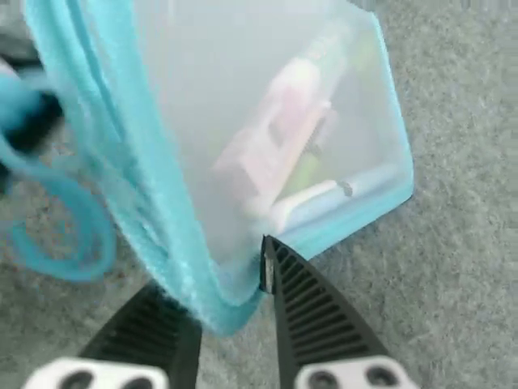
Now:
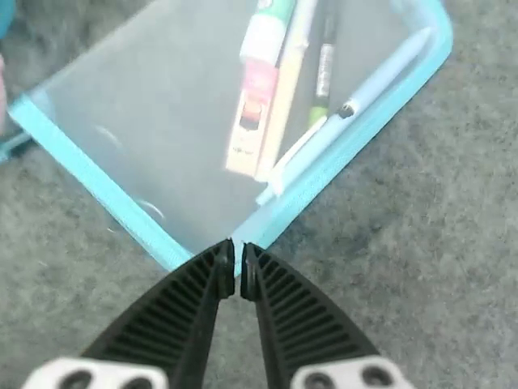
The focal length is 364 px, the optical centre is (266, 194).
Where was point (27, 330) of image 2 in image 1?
out of view
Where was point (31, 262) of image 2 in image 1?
out of view
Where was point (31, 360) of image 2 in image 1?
out of view
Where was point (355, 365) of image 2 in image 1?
on the gripper
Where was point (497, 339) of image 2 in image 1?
out of view
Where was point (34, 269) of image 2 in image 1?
out of view
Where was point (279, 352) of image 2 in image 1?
on the gripper
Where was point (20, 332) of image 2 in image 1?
out of view
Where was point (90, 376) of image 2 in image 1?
on the gripper
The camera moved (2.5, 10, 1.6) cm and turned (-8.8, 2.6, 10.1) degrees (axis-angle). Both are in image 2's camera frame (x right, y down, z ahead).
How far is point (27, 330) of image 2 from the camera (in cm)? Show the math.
Same point in image 1: out of view, so can't triangulate
Estimated depth ~ 17.6 cm
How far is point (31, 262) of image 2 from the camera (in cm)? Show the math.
Same point in image 1: out of view, so can't triangulate
Estimated depth ~ 17.8 cm
